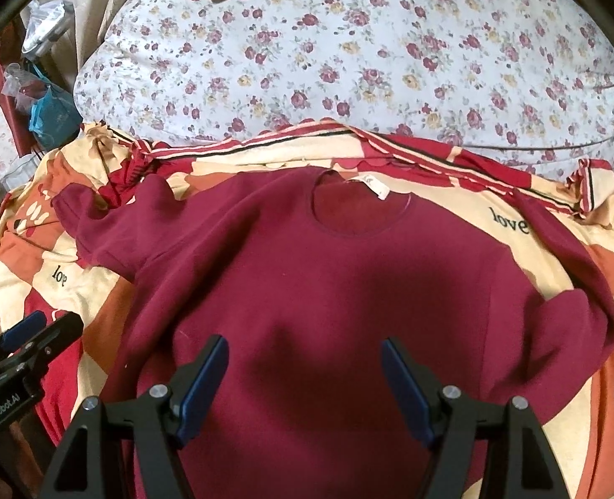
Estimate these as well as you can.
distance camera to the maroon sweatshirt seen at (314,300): 0.18 metres.
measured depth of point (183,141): 0.41 metres.
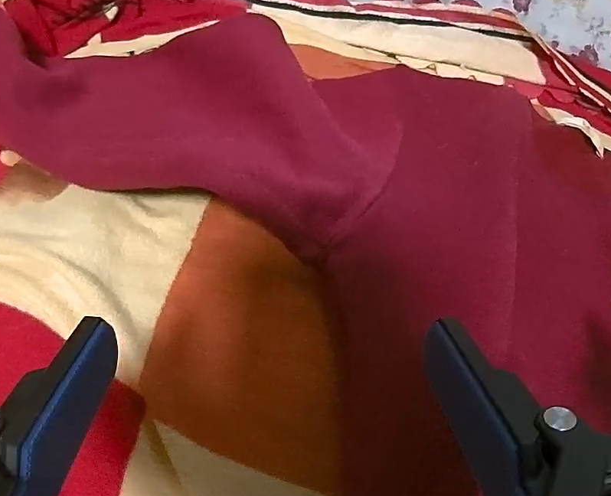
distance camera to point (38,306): 0.17 metres.
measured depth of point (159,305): 0.19 metres.
